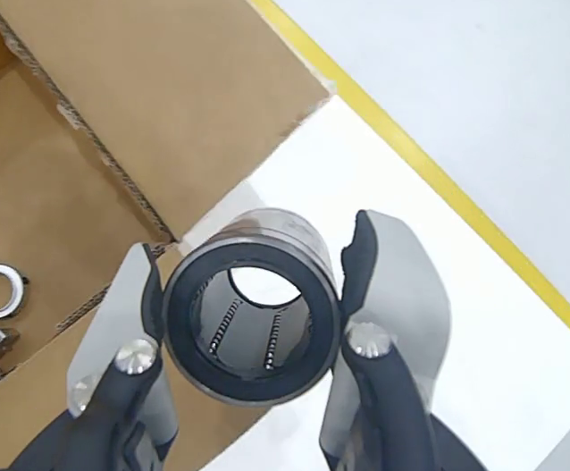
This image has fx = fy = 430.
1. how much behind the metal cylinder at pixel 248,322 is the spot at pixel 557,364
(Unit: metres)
0.282
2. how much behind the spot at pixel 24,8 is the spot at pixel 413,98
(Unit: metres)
0.884
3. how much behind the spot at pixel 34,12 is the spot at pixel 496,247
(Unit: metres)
0.831
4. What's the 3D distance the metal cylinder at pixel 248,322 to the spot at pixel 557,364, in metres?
0.409
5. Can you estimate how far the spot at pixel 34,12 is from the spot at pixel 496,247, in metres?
1.088
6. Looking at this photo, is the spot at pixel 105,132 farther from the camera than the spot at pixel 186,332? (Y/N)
Y.
